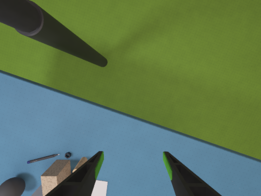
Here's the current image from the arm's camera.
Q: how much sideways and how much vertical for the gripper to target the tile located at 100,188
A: 107 mm to the left and 271 mm down
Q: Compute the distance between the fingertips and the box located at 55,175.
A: 329 mm
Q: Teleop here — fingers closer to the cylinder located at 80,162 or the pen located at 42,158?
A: the cylinder
